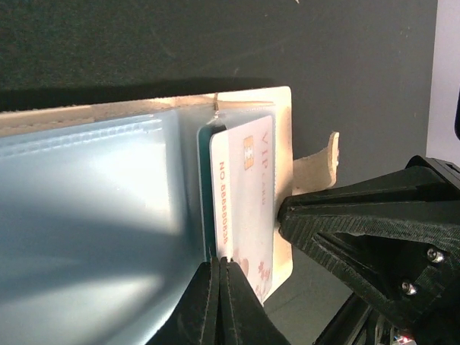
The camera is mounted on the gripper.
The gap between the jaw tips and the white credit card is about 1.8 in.
